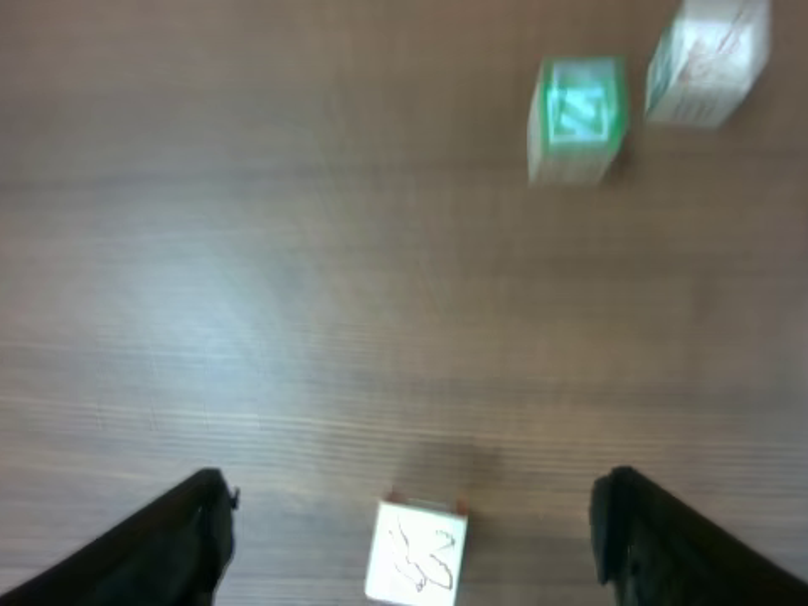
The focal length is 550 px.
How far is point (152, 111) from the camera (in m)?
0.25
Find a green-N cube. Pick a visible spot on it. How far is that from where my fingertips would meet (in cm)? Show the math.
Where the fingertips would meet: at (414, 498), depth ≈ 9.5 cm
Green-N cube: at (578, 123), depth ≈ 20.6 cm
Forward = object depth − fingertip depth = 20.6 − 9.5 = 11.1 cm
Right of the fingertips ≈ 6.1 cm
Down from the fingertips ≈ -10.2 cm
Straight-line distance = √(forward² + right² + down²) = √(11.1² + 6.1² + (-10.2)²) = 16.3 cm
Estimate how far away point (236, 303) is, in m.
0.23
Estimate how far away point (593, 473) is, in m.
0.21
